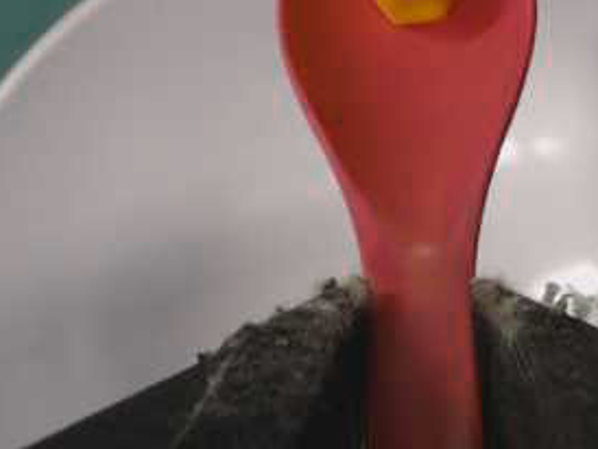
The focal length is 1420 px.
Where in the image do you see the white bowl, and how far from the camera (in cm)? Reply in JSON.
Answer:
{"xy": [110, 221], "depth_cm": 28.0}

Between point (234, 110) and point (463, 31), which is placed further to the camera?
point (234, 110)

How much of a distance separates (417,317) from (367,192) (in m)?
0.018

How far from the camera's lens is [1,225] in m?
0.263

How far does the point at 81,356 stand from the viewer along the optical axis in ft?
0.875

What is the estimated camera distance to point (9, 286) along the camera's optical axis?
0.850 ft

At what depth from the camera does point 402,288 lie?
164mm

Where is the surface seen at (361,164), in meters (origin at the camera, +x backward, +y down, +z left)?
(-0.172, -0.007, -0.008)

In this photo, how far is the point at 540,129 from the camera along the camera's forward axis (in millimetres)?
290

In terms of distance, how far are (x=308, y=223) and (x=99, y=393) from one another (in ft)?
0.195

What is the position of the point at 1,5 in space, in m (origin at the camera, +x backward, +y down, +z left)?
(-0.369, -0.056, 0.076)

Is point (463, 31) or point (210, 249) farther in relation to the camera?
point (210, 249)

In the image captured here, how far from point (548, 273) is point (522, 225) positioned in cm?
1.2

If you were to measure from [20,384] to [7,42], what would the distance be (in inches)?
5.27

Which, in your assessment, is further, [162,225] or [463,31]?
[162,225]

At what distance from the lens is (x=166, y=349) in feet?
0.919

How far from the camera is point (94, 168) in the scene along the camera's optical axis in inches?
11.03

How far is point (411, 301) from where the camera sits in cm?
16.3

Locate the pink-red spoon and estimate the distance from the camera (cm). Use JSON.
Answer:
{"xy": [409, 155], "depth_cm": 17.2}
